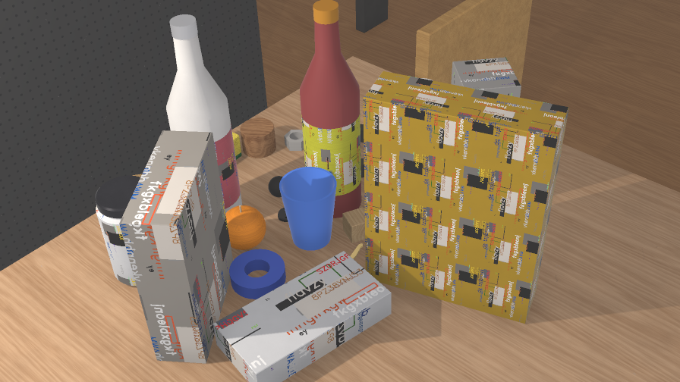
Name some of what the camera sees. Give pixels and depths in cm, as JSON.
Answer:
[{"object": "bottle", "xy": [332, 111], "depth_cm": 99.8}, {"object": "box", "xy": [180, 245], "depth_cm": 80.4}, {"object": "block", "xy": [354, 224], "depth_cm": 105.4}]

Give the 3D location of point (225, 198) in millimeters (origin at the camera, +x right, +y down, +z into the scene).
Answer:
(-150, 10, 1063)

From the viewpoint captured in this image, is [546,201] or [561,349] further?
[561,349]

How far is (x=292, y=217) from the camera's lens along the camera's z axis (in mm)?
1027

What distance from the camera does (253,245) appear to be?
1.05m

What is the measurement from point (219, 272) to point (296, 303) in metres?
0.10

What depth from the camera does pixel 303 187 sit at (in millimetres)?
1064

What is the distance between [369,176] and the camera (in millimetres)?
911

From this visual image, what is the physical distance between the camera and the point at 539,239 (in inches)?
34.13

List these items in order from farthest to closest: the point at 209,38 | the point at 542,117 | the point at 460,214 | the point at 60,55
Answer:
the point at 209,38 → the point at 60,55 → the point at 460,214 → the point at 542,117

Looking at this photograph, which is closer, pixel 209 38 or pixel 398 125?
pixel 398 125

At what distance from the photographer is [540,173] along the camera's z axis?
815mm

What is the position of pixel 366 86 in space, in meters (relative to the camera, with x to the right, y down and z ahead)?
(0.046, -0.178, 1.369)

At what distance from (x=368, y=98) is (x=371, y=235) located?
194 millimetres

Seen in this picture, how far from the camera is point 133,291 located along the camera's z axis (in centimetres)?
101.5

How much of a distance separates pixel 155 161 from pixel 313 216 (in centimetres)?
23.0

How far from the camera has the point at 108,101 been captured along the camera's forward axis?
4.594ft

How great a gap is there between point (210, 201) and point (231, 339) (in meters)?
0.16
